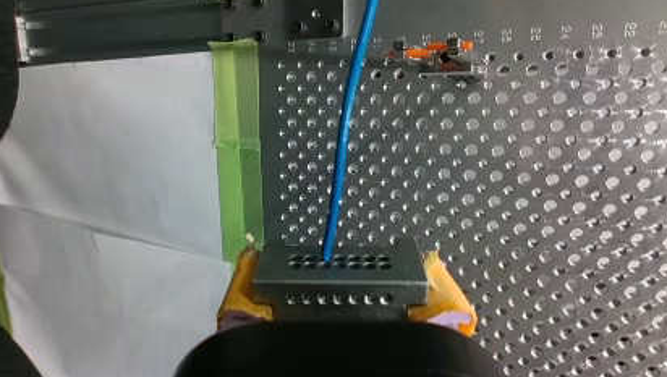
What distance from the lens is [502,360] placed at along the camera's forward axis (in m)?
0.40

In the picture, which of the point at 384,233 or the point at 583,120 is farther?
the point at 384,233

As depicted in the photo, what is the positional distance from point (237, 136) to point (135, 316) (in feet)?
0.90

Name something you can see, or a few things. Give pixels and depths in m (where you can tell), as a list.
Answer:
- blue cable (344,131)
- grey connector (339,264): 0.118 m
- orange-tipped clip (437,47): 0.234 m

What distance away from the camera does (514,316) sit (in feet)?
1.30

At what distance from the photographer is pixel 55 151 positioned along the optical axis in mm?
589

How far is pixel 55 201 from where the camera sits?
607 mm

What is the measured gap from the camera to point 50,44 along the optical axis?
1.843ft

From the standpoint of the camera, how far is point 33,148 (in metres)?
0.60

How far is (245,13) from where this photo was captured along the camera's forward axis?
0.45 meters

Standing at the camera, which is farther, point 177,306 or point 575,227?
point 177,306

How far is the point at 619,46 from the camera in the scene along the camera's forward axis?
33.9 cm

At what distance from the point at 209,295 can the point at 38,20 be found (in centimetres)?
37.2

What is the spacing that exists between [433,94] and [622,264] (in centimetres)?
19.0

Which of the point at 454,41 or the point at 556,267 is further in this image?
the point at 556,267

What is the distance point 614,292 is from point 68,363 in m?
0.67

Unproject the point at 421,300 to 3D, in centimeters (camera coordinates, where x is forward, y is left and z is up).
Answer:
(11.1, -2.0, -2.5)

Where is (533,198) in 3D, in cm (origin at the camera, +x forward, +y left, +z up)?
(37.5, -15.3, -0.8)
